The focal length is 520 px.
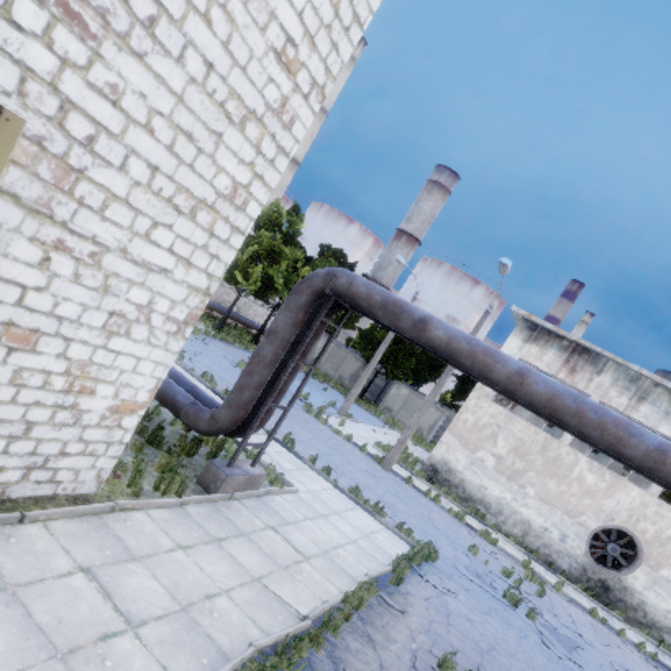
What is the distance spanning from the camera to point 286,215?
35303mm

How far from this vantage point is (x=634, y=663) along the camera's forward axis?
1766 centimetres

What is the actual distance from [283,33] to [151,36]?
1.94 meters

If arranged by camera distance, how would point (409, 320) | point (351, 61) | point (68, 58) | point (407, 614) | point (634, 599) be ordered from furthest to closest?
point (351, 61), point (634, 599), point (407, 614), point (409, 320), point (68, 58)

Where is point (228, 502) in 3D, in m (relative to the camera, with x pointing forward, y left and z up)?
(10.59, 2.26, -3.55)

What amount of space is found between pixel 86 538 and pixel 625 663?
18.0 m

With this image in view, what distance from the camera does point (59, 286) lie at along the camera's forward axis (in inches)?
227

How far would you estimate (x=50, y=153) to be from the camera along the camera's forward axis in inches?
198

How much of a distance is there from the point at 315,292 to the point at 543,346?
1994 centimetres

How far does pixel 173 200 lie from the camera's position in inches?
257

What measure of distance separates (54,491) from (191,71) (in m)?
5.85

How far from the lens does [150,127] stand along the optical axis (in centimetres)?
582

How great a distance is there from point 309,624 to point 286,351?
574cm

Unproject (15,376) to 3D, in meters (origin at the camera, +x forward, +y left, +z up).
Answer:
(5.79, 3.75, -0.49)

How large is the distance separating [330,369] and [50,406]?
46.0 m

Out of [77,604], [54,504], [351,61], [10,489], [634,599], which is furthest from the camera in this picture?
[351,61]

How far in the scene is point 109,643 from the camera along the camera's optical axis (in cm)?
524

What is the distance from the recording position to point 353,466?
827 inches

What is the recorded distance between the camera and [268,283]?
35.7 metres

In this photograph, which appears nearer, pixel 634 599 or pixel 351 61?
pixel 634 599

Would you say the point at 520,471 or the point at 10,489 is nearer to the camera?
the point at 10,489

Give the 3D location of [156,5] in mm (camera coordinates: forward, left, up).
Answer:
(5297, 1766, 3174)
